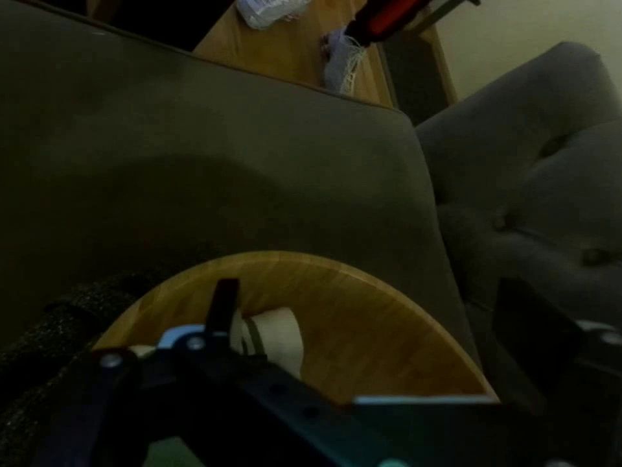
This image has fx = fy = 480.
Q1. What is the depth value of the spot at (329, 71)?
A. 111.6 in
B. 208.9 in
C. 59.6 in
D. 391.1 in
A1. C.

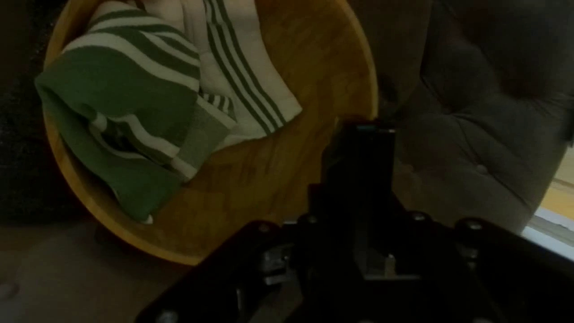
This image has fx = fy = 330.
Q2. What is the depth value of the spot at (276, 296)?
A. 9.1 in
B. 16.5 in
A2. B.

